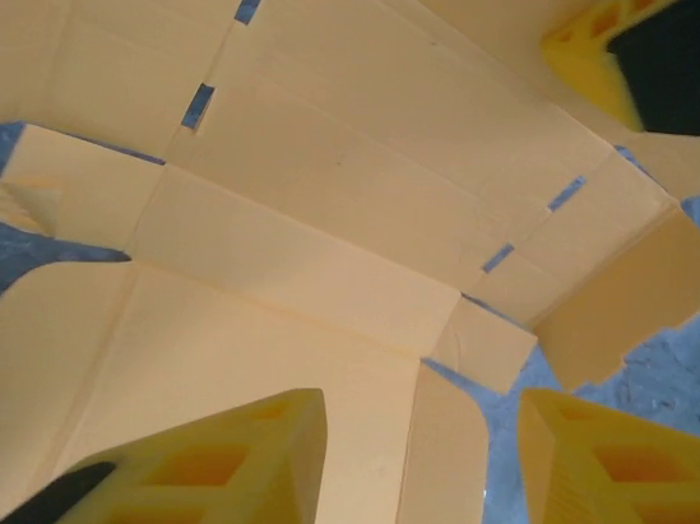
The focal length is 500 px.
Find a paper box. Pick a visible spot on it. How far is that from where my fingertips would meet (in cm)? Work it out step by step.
Where the fingertips would meet: pixel (421, 415), depth: about 9.3 cm
Paper box: pixel (378, 162), depth: about 20.5 cm
Forward = object depth - fingertip depth = 20.5 - 9.3 = 11.2 cm
Right of the fingertips: about -1.6 cm
Down from the fingertips: about -6.2 cm
Distance = sqrt(forward^2 + right^2 + down^2) = sqrt(11.2^2 + (-1.6)^2 + (-6.2)^2) = 12.9 cm
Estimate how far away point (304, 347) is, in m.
0.223
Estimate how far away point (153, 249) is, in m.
0.201
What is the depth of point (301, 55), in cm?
16.9
